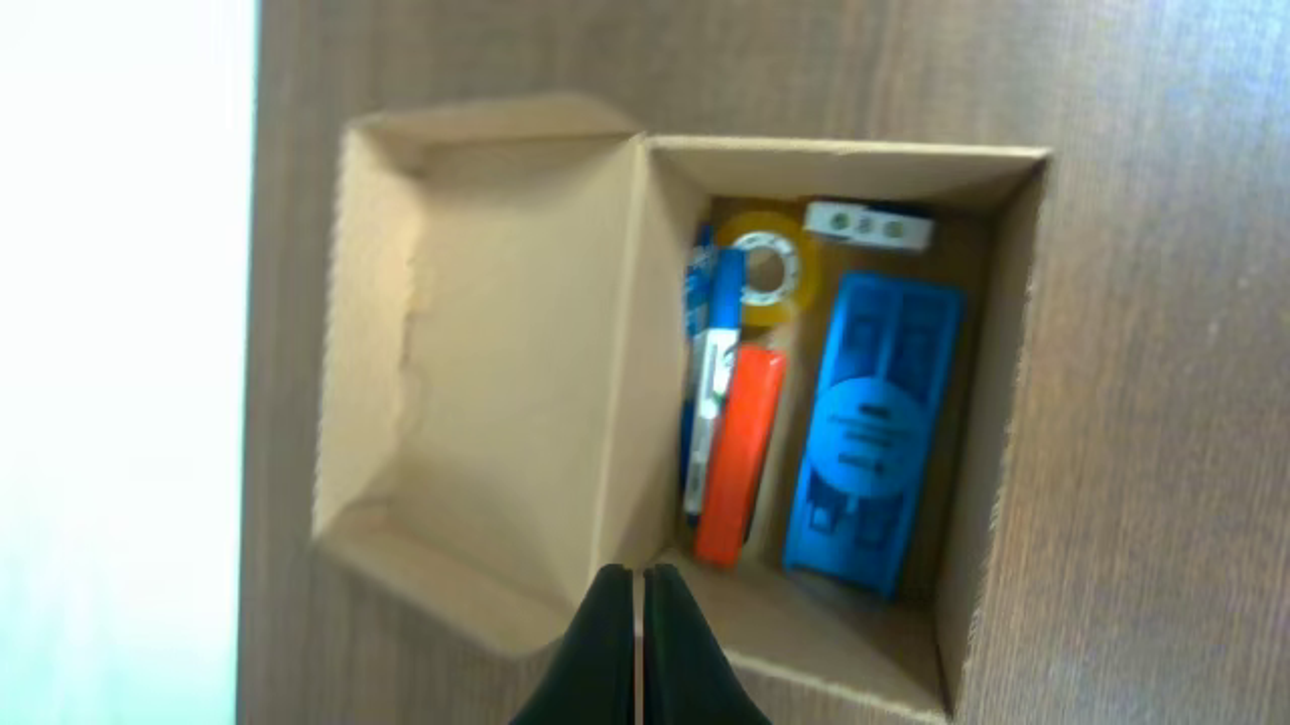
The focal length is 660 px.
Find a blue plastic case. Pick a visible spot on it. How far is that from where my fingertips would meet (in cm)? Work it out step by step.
Where the fingertips would meet: pixel (639, 595), depth ≈ 9.5 cm
Blue plastic case: pixel (889, 349), depth ≈ 29.0 cm
Forward = object depth - fingertip depth = 29.0 - 9.5 = 19.5 cm
Right of the fingertips ≈ 10.9 cm
Down from the fingertips ≈ -4.0 cm
Straight-line distance = sqrt(forward^2 + right^2 + down^2) = sqrt(19.5^2 + 10.9^2 + (-4.0)^2) = 22.7 cm
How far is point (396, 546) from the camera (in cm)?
32.0
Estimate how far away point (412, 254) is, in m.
0.32
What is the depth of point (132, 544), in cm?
41.0
